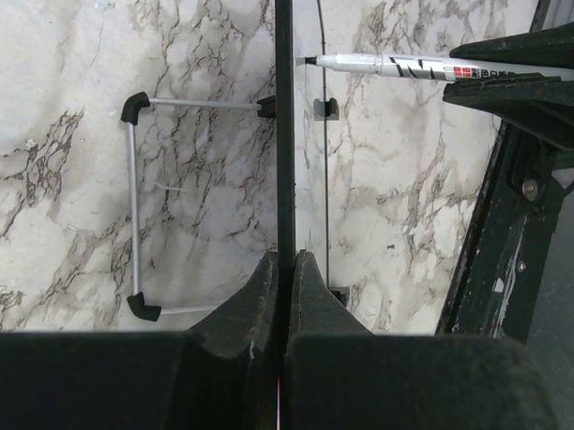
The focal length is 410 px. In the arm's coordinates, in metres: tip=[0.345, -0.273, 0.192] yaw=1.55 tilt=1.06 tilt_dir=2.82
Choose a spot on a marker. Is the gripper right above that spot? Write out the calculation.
Marker: pixel (430, 68)
Going straight down, the gripper lands at: (190, 259)
Gap right in the image ≈ 0.065 m
Gap up in the image ≈ 0.084 m
Image right, in the arm's axes = (cos(yaw), sin(yaw)) = (cos(1.55), sin(1.55)) = (0.021, 1.000)
Image up, in the arm's axes = (-sin(yaw), cos(yaw)) = (-1.000, 0.021)
Move = gap right * image right + gap up * image up = 0.065 * (0.021, 1.000) + 0.084 * (-1.000, 0.021) = (-0.083, 0.067) m
Goal = tip + move = (0.345, -0.273) + (-0.083, 0.067) = (0.262, -0.206) m
Length of the move = sqrt((-0.083)^2 + 0.067^2) = 0.107 m
Lined up (within 0.02 m)? 0.107 >= 0.02, so no
